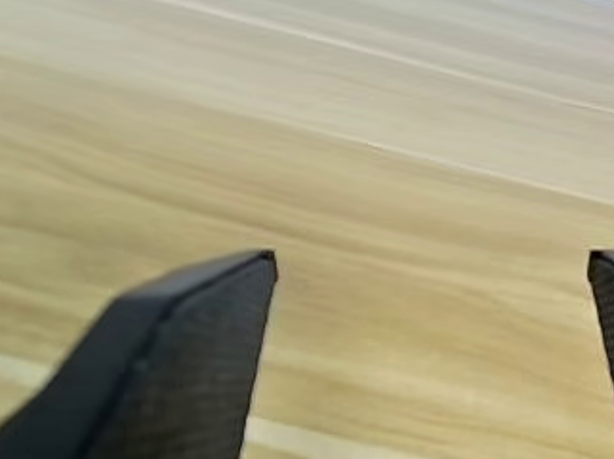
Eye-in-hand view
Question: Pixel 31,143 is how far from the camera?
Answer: 9.3 in

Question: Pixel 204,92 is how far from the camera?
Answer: 11.3 in

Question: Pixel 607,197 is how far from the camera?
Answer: 10.5 in

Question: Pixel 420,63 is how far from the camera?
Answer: 14.1 in

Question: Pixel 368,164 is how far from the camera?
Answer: 10.1 in

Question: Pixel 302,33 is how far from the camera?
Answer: 14.5 in

